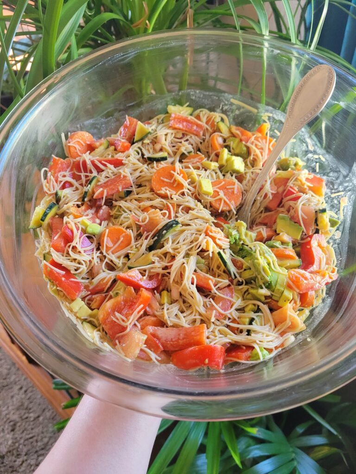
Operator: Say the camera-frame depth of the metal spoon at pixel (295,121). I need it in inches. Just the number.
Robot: 14.4
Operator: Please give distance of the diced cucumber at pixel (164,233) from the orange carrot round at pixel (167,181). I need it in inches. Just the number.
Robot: 1.8
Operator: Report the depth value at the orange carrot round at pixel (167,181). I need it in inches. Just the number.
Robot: 15.1
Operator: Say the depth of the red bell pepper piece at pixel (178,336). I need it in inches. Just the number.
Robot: 12.8
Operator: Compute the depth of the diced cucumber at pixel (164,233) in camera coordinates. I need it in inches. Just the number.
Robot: 14.1
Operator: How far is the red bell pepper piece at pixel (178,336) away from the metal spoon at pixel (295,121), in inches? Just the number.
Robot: 6.7
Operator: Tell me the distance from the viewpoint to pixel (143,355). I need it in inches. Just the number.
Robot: 12.6
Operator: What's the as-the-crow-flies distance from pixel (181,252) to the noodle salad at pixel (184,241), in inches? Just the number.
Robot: 0.4
